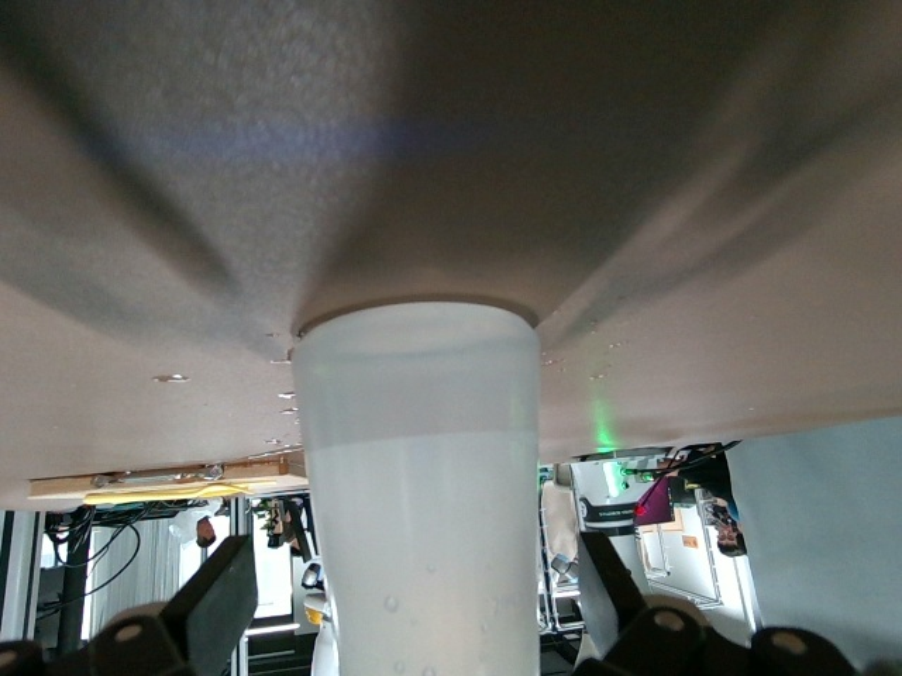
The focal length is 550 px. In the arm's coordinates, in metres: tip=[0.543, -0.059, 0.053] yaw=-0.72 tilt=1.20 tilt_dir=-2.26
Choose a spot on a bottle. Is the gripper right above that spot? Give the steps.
Bottle: at (416, 452)
Spot straight below the gripper: (407, 351)
Gap right in the picture ~ 0.004 m
Gap up in the picture ~ 0.042 m (measured in the arm's xy plane; from this camera angle, the point appears below the landing spot)
Picture right, in the arm's axes = (cos(yaw), sin(yaw)) = (cos(-0.72), sin(-0.72)) = (0.752, -0.659)
Picture up, in the arm's axes = (-sin(yaw), cos(yaw)) = (0.659, 0.752)
Move = gap right * picture right + gap up * picture up = 0.004 * (0.752, -0.659) + 0.042 * (0.659, 0.752) = (0.031, 0.029) m
Goal = tip + move = (0.543, -0.059) + (0.031, 0.029) = (0.574, -0.030) m
Length of the move = sqrt(0.031**2 + 0.029**2) = 0.042 m
Lined up (within 0.02 m)? 0.042 >= 0.02, so no
